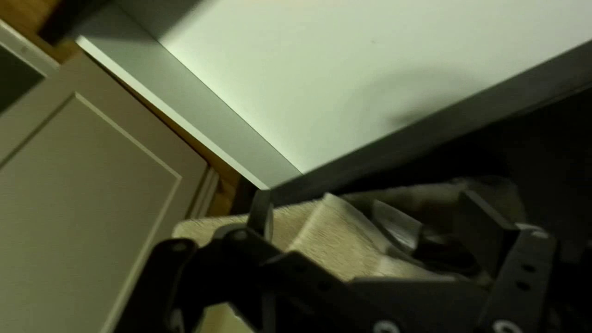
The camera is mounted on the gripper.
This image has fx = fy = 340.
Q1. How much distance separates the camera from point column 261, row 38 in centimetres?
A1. 36.3 cm

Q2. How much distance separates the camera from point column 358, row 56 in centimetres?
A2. 36.4 cm

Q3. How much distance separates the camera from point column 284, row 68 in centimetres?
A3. 38.8 cm

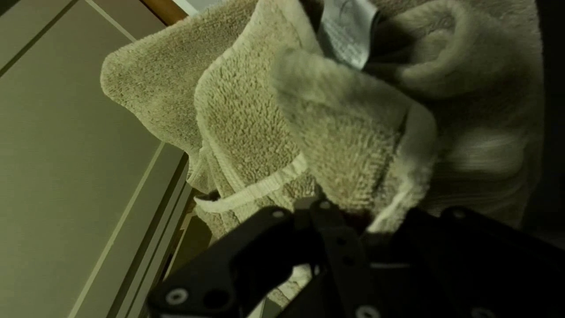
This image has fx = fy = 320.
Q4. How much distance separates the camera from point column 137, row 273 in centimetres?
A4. 138.6 cm

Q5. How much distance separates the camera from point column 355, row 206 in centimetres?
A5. 13.0 cm

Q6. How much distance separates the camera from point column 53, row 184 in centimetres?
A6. 119.6 cm

